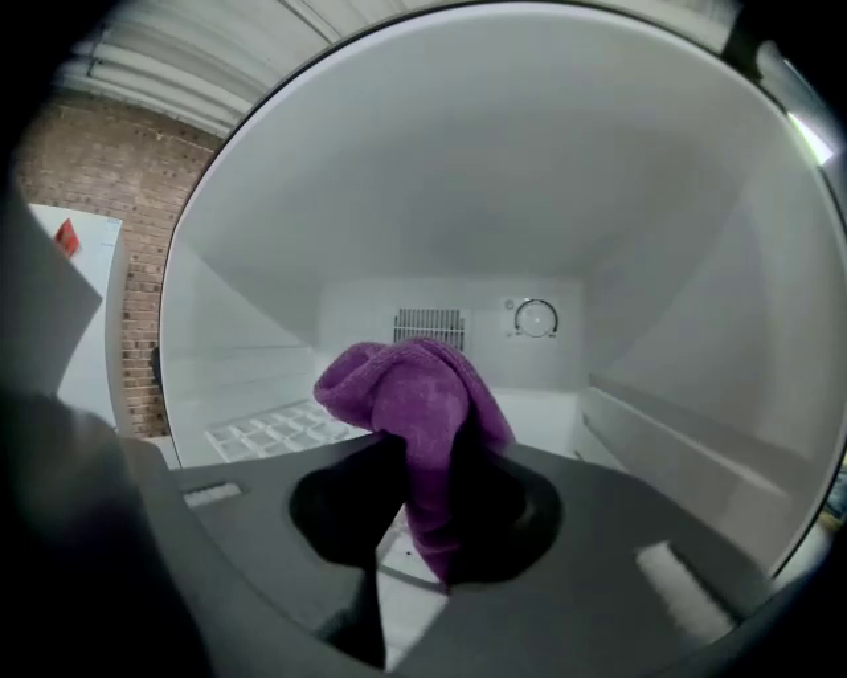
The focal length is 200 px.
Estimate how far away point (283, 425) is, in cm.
18.1
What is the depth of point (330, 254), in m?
0.164
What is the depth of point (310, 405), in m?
0.252
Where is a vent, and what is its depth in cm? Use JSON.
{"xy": [428, 326], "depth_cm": 22.3}
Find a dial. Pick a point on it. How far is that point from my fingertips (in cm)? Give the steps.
Where the fingertips would meet: pixel (416, 427), depth ≈ 10.7 cm
Dial: pixel (535, 317), depth ≈ 18.6 cm
Forward = object depth - fingertip depth = 18.6 - 10.7 = 7.9 cm
Right of the fingertips ≈ 11.4 cm
Down from the fingertips ≈ -6.9 cm
Distance = √(forward² + right² + down²) = √(7.9² + 11.4² + (-6.9)²) = 15.5 cm
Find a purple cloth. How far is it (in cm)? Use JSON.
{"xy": [416, 411], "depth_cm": 8.6}
